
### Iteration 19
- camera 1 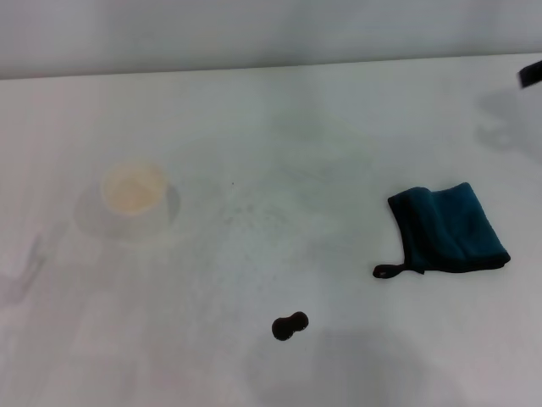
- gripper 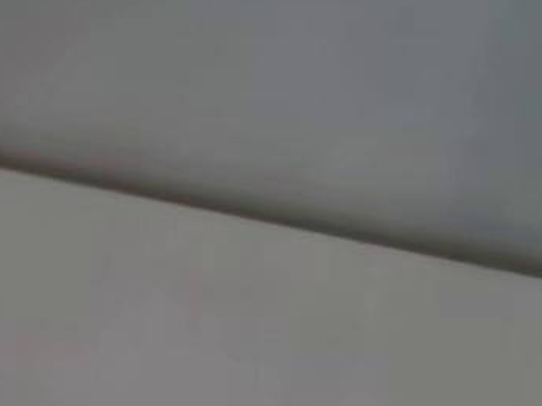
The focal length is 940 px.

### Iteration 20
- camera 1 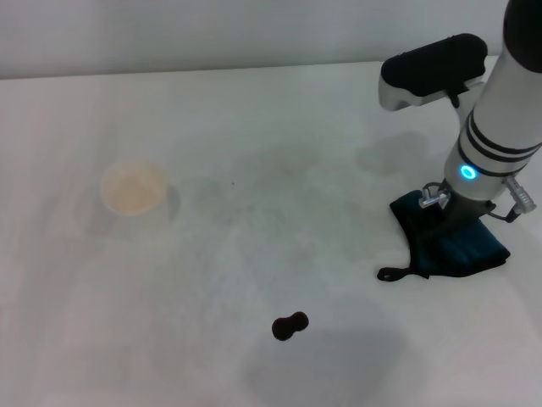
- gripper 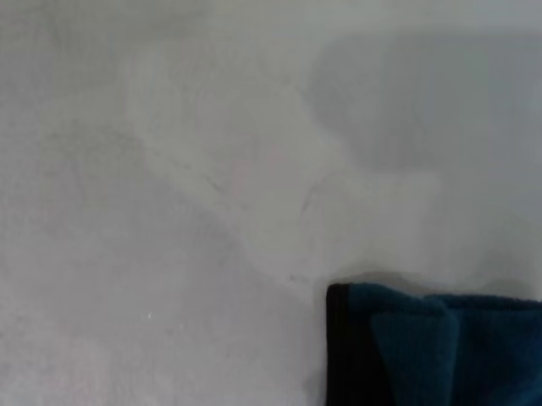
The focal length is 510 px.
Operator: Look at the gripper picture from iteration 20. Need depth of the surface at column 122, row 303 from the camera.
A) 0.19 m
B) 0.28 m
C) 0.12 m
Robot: A)
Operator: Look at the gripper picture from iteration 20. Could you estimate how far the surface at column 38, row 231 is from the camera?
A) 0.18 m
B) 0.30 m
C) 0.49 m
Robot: A)
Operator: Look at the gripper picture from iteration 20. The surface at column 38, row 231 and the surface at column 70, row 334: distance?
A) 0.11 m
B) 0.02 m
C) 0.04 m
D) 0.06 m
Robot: C)
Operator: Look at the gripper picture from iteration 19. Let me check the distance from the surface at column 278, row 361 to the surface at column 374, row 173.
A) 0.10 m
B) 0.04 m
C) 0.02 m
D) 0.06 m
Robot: A)
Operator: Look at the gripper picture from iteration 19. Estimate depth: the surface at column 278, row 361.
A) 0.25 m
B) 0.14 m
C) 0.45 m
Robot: C)
